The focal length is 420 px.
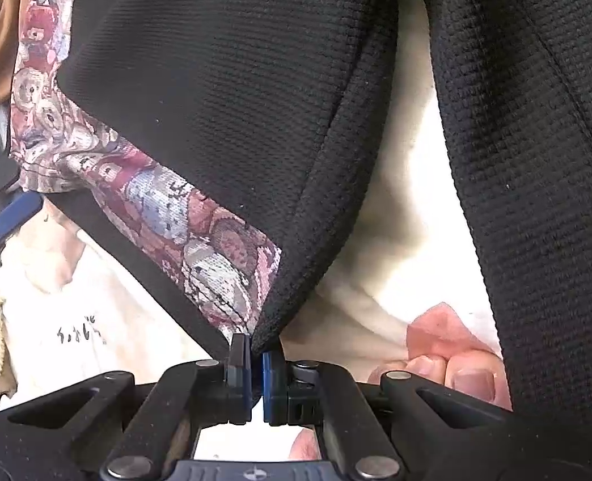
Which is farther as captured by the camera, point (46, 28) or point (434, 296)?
point (46, 28)

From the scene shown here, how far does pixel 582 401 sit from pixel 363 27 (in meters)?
0.112

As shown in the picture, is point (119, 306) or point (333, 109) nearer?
point (333, 109)

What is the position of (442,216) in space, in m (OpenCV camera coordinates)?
(0.042, -0.007, 0.116)

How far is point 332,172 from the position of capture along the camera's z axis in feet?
0.384

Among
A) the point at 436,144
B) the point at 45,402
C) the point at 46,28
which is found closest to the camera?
the point at 45,402

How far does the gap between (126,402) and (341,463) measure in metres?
0.047

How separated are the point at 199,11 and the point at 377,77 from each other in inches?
2.88

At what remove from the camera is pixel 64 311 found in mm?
313

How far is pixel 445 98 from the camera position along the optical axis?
9.4 cm

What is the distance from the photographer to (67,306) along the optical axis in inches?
12.10

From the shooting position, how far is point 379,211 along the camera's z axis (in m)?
0.126

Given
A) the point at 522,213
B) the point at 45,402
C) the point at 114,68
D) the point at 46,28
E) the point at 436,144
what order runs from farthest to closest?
1. the point at 46,28
2. the point at 114,68
3. the point at 436,144
4. the point at 522,213
5. the point at 45,402

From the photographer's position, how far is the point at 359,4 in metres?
0.102

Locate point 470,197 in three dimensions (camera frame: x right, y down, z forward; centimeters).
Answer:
(4.3, -1.1, 9.8)

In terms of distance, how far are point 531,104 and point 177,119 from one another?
0.119m

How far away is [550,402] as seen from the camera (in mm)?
83

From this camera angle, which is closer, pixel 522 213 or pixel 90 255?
pixel 522 213

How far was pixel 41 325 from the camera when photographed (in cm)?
34.9

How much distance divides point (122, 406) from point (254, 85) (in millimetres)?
98

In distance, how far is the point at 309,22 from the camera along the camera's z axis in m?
0.113

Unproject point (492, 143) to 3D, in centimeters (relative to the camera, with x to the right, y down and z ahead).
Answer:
(4.7, -2.3, 9.1)

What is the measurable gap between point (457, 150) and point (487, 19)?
33mm
